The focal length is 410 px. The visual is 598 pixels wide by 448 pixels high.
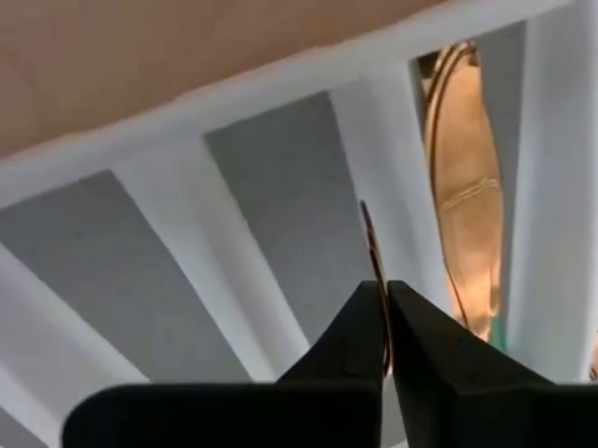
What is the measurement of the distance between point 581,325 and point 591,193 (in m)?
0.06

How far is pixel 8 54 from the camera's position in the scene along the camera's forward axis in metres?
0.09

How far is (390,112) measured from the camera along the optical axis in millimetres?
113

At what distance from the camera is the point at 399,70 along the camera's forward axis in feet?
0.35

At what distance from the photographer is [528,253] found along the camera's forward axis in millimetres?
148

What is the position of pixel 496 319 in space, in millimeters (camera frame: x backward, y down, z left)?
(-167, 41, -86)

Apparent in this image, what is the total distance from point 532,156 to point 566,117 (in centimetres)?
1.6

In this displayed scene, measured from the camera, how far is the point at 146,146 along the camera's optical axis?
107 millimetres

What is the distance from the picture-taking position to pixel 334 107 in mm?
111

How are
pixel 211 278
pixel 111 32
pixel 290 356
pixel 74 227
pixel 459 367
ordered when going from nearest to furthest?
1. pixel 459 367
2. pixel 111 32
3. pixel 74 227
4. pixel 211 278
5. pixel 290 356

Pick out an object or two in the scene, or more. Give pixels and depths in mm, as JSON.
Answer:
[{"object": "spoon", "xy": [462, 187], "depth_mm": 128}]

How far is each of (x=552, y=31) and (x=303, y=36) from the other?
0.228 feet

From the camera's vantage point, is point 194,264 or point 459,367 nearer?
point 459,367

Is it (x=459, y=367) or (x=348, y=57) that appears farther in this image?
(x=348, y=57)

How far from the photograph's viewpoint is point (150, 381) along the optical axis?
156 millimetres

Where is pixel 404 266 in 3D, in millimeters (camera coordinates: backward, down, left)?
(-141, 15, -37)

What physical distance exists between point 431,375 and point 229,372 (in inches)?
4.63

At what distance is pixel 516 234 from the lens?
146mm
